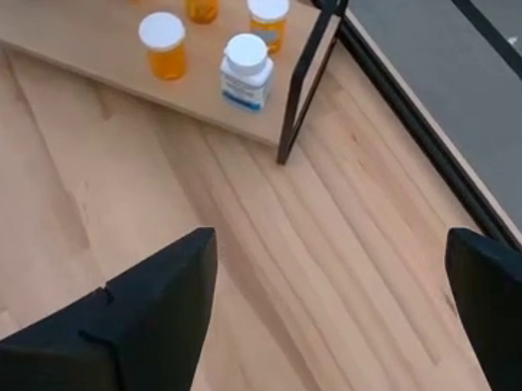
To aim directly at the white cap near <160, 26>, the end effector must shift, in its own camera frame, up.
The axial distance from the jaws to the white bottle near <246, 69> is 14.2 in.
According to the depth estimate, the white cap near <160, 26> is 18.8 in from the camera.
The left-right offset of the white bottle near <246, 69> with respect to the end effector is 2.2 in to the left.
